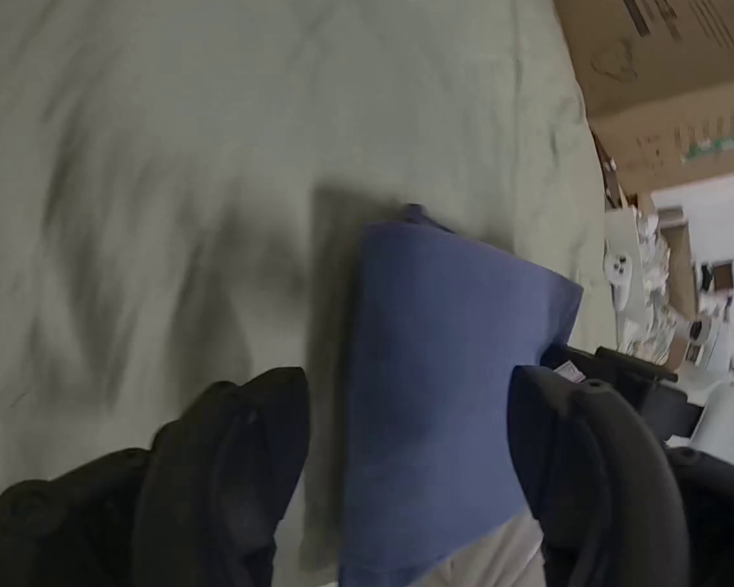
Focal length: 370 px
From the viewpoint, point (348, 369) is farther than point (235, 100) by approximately 3.8 cm.
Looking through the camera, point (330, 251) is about 16.6 cm away.
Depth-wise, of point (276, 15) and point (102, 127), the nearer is point (102, 127).
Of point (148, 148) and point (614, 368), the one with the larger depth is point (614, 368).
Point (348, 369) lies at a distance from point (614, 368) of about 18.1 cm.
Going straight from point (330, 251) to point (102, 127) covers 10.8 cm.
